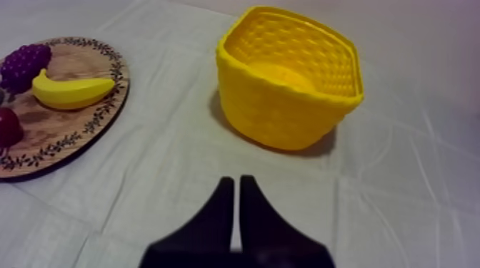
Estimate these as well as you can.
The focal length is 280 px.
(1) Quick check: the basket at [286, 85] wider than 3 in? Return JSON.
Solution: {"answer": true}
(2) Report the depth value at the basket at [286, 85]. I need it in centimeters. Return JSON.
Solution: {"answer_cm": 27.3}
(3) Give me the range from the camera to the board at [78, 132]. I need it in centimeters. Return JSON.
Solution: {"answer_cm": 29.0}
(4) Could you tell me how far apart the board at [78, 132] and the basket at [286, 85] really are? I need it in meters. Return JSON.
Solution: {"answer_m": 0.246}
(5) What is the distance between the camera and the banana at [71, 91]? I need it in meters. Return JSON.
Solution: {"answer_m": 0.295}
